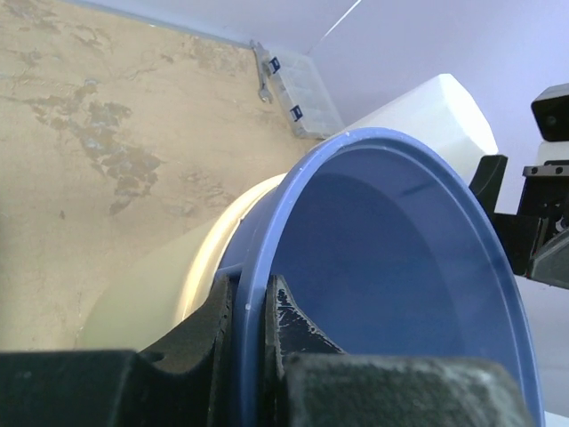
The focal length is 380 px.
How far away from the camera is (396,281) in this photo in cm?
26.7

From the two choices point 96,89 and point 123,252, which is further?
point 96,89

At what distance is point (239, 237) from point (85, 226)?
1.129 feet

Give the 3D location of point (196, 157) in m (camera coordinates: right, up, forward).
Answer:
(-0.135, 0.085, 0.584)

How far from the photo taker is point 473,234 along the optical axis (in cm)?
26.0

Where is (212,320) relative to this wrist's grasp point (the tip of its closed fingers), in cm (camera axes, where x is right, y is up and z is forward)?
(-0.7, 0.0, -5.3)

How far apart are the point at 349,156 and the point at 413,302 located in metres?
0.12

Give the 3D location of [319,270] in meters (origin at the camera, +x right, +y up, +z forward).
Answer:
(0.023, -0.038, 0.254)

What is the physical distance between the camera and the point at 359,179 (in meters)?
0.24

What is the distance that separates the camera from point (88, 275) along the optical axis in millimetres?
408

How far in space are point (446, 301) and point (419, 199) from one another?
7.6cm

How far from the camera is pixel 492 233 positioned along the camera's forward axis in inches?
10.23

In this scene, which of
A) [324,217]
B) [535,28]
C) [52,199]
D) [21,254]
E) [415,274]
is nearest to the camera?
[324,217]

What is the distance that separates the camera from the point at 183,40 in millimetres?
682

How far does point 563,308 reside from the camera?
2.229ft

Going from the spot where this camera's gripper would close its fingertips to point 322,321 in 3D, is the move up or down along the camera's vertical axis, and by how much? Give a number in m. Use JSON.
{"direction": "down", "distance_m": 0.046}

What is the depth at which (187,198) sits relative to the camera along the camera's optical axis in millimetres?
539

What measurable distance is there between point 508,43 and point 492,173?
49.6 centimetres

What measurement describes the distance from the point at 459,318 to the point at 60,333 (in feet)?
1.18

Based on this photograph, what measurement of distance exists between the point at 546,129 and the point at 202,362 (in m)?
0.36

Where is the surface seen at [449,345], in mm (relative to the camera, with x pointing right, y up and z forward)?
(113, -91, 263)

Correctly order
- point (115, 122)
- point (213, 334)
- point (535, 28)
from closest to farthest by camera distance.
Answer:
point (213, 334), point (115, 122), point (535, 28)

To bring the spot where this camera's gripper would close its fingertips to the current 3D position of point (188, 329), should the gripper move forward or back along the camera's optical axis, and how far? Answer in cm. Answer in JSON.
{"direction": "back", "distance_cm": 5.8}

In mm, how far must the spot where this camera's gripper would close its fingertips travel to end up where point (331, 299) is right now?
125

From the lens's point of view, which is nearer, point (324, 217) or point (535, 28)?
point (324, 217)

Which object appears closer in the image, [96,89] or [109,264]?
[109,264]

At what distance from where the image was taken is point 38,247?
0.39m
